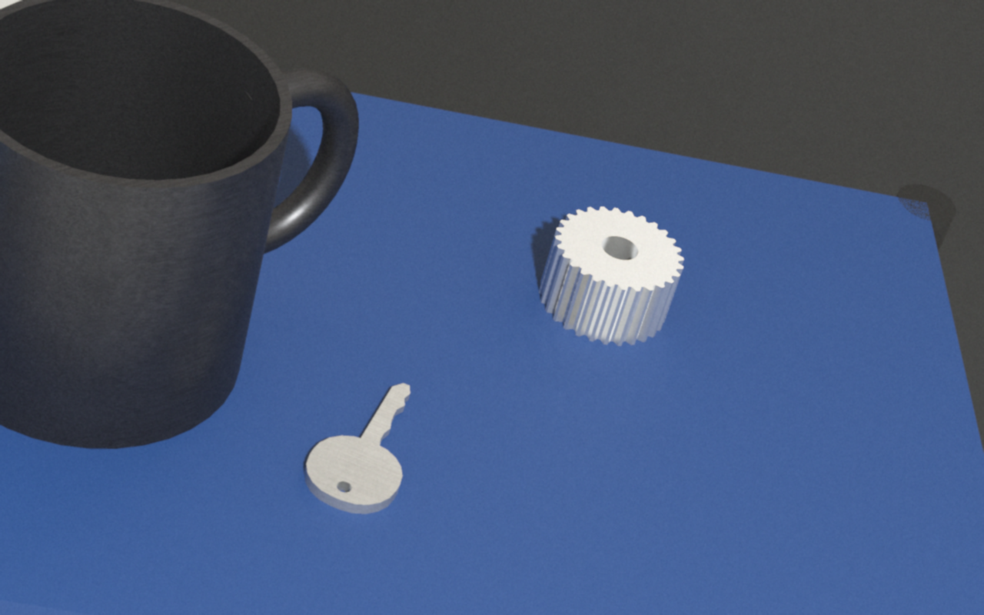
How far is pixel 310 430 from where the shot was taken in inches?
24.20

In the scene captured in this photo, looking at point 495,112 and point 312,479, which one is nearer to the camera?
point 312,479

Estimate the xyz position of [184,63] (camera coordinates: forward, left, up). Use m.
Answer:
(0.609, 0.080, 0.064)

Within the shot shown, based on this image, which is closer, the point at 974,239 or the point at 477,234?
the point at 477,234

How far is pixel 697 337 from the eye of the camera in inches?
26.86

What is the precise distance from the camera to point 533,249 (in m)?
0.697

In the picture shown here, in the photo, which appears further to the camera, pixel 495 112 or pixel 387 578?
pixel 495 112

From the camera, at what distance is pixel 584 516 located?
0.613 m

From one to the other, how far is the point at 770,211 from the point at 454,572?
0.678 ft

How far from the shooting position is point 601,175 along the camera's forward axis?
0.735 m

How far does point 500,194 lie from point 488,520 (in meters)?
0.143

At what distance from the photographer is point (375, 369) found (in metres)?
0.639

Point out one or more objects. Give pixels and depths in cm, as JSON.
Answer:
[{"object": "gear", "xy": [610, 276], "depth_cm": 66.1}, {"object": "key", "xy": [359, 463], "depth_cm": 60.4}]

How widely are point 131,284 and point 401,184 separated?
0.163 m

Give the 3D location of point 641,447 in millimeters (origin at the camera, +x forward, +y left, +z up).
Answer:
(639, -41, -38)

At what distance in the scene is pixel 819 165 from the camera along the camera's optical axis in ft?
3.886

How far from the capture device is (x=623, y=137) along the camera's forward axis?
1308 mm

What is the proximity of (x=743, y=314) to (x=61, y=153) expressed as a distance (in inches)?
8.16
